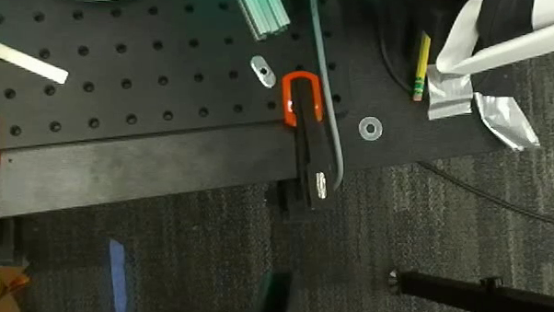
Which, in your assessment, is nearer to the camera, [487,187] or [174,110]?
[174,110]

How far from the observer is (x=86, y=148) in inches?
19.34

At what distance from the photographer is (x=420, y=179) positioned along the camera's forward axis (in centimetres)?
134.5

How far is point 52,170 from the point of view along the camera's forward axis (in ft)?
1.60

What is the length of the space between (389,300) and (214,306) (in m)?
0.34

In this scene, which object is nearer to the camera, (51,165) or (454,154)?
(51,165)

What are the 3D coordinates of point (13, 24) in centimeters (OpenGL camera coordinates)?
(-17.6, 8.8, -48.8)

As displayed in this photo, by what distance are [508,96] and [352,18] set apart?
14.1cm

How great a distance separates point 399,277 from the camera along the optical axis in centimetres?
127.9

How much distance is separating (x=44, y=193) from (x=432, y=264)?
3.239 feet

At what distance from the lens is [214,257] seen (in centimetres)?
126.3

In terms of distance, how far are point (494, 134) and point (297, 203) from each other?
0.17 m

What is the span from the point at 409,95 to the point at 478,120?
0.06 metres

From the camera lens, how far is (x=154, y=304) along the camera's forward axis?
48.74 inches

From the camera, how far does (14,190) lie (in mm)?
482

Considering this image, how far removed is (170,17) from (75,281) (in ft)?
2.72

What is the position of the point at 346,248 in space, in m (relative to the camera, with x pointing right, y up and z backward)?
(0.137, -0.182, -1.307)

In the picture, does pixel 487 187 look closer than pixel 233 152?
No

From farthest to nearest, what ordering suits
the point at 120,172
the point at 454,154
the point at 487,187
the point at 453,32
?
the point at 487,187
the point at 454,154
the point at 120,172
the point at 453,32

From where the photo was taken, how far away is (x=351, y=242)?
130.9cm

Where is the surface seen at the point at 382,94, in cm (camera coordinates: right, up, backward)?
(8.3, 4.8, -52.9)

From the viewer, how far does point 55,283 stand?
3.990 feet

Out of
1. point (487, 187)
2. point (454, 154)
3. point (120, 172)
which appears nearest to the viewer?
point (120, 172)
